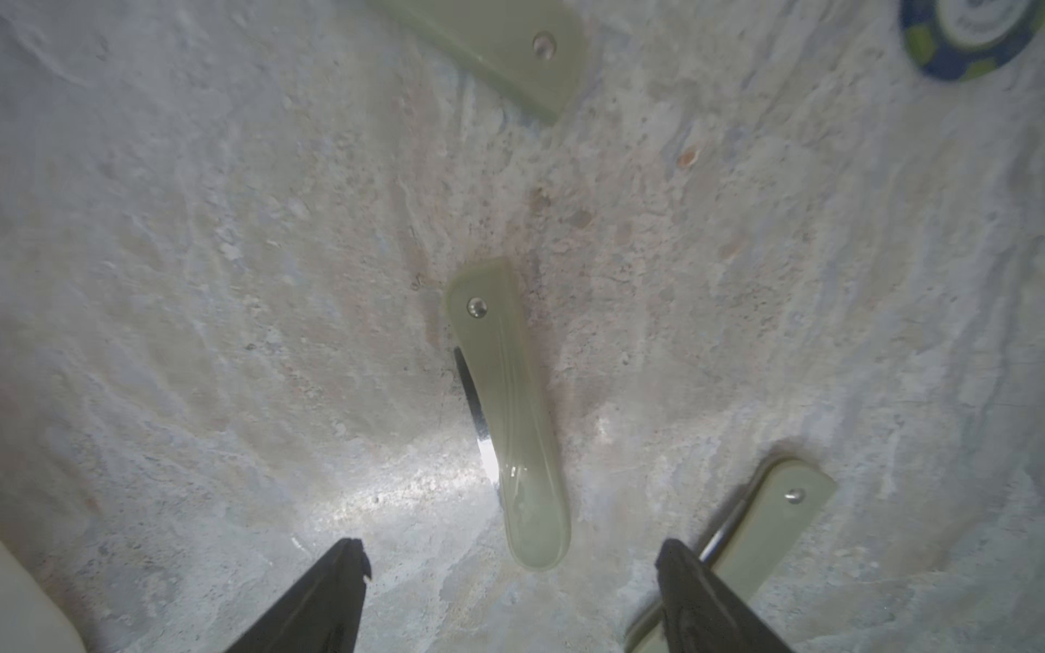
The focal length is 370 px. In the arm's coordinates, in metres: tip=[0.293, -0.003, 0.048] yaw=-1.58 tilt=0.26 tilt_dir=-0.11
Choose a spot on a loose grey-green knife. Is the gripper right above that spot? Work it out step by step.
Loose grey-green knife: at (509, 418)
Spot straight below the gripper: (508, 489)
Offset right in the picture ≈ 0.000 m
Offset up in the picture ≈ 0.023 m
Picture right, in the arm's axes = (cos(yaw), sin(yaw)) = (cos(-1.58), sin(-1.58)) = (-0.009, -1.000)
Picture up, in the arm's axes = (-sin(yaw), cos(yaw)) = (1.000, -0.009)
Move = offset right × picture right + offset up × picture up = 0.000 × (-0.009, -1.000) + 0.023 × (1.000, -0.009) = (0.023, 0.000) m
Target = tip + move = (0.293, -0.003) + (0.023, 0.000) = (0.316, -0.003) m
Distance to move = √(0.023² + 0.000²) = 0.023 m
Lined up (within 0.02 m)? 0.023 ≥ 0.02, so no
